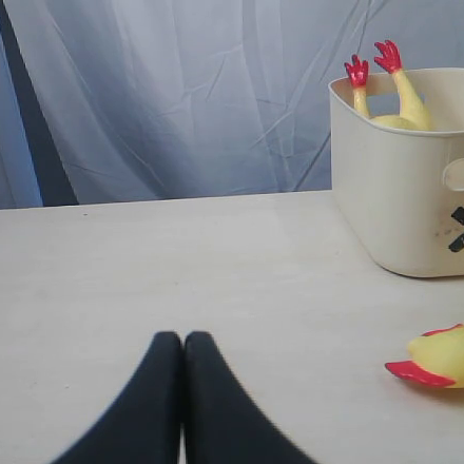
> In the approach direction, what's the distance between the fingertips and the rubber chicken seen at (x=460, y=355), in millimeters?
~205 millimeters
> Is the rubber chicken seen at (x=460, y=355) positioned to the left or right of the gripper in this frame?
right
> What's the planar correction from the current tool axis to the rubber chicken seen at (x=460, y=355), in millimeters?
right by 190 millimeters / down by 135 millimeters
